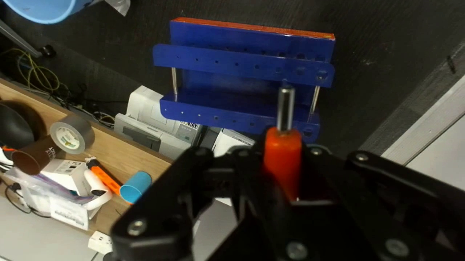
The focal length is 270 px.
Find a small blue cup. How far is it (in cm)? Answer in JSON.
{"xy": [139, 184], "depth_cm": 97.3}
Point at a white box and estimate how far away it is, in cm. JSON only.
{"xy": [67, 170], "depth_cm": 93.9}
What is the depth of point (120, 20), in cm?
36.7
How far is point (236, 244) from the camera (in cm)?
7.7
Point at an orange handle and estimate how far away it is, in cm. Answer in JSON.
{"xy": [283, 160], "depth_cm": 11.9}
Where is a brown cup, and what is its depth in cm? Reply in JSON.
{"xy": [40, 155], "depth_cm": 81.3}
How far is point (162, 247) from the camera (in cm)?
8.3
